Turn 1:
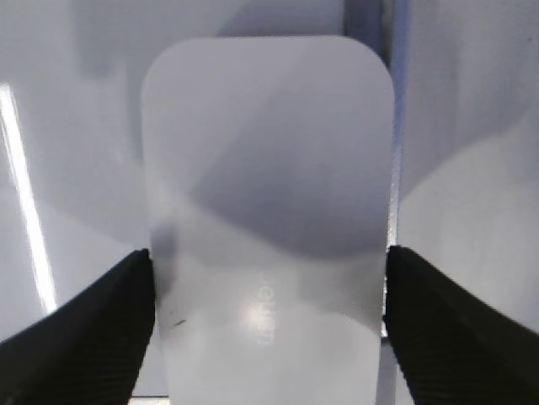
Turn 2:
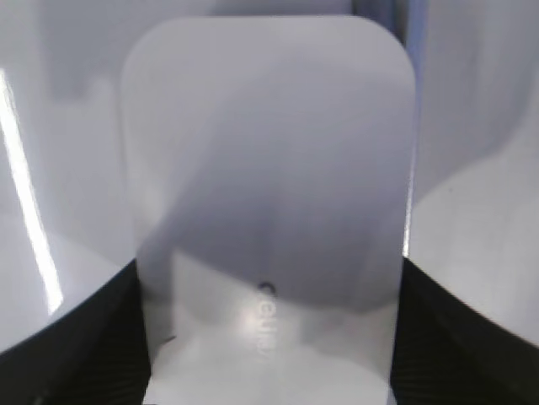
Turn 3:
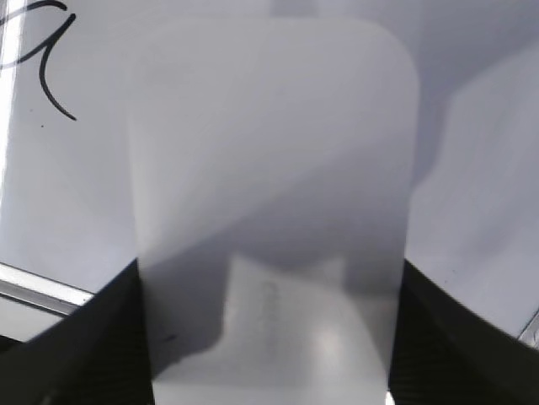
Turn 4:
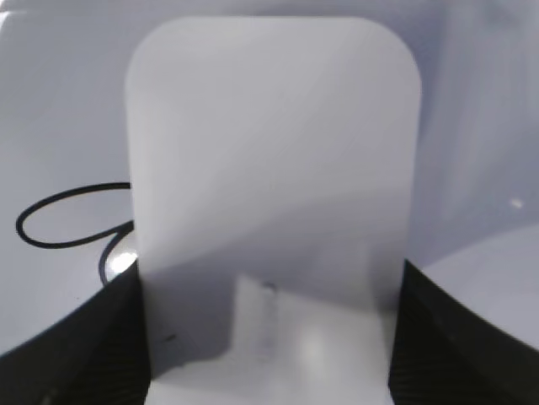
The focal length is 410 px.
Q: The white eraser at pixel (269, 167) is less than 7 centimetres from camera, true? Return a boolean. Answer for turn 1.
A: false
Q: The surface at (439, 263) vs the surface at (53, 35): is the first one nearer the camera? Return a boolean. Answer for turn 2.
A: false
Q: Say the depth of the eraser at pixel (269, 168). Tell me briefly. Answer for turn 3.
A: Close to 8.9 centimetres.
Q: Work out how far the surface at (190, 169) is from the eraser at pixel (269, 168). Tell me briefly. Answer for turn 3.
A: Approximately 1.7 centimetres.
